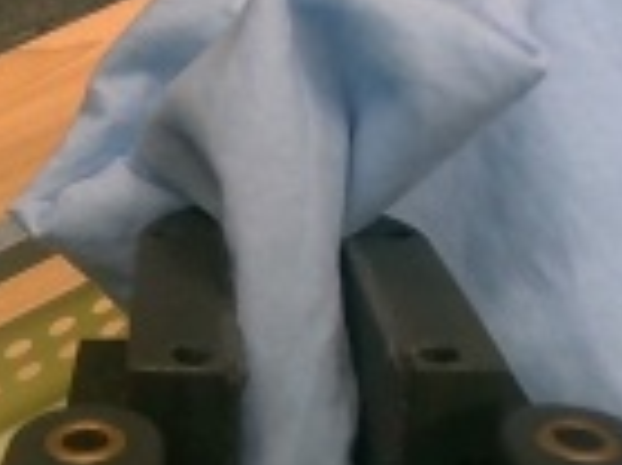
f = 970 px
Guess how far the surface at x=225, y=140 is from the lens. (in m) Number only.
0.092

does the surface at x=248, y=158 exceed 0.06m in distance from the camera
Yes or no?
yes

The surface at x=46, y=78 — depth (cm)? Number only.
39.3

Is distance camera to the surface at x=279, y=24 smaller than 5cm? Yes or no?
no

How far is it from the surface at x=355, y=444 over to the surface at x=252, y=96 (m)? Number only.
0.034

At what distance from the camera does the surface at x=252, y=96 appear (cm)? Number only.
9.2

